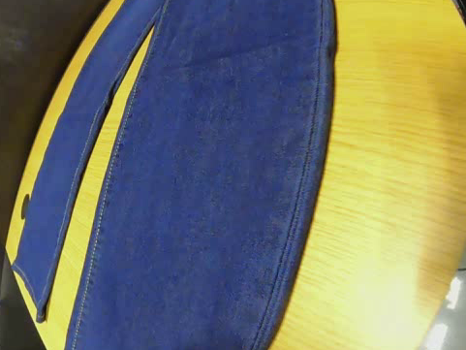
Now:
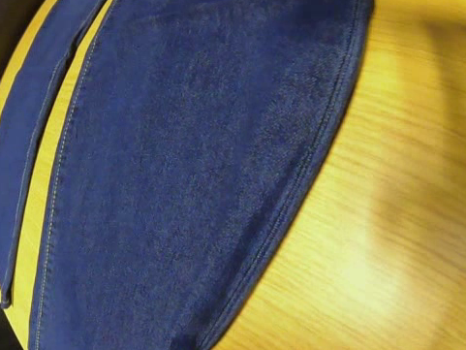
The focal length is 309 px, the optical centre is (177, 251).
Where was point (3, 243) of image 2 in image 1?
[41, 266]
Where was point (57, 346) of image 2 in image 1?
[93, 348]
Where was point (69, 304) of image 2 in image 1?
[101, 309]
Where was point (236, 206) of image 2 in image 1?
[234, 206]
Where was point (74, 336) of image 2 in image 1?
[102, 337]
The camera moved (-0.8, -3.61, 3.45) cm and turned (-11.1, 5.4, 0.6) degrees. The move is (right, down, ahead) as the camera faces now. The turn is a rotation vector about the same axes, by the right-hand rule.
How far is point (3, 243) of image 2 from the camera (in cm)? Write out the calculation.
Same point in image 1: (41, 266)
Lens distortion: too large to triangulate
Depth ≈ 32.8 cm
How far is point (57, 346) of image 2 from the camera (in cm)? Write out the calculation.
Same point in image 1: (93, 348)
Lens distortion: too large to triangulate
Depth ≈ 23.0 cm
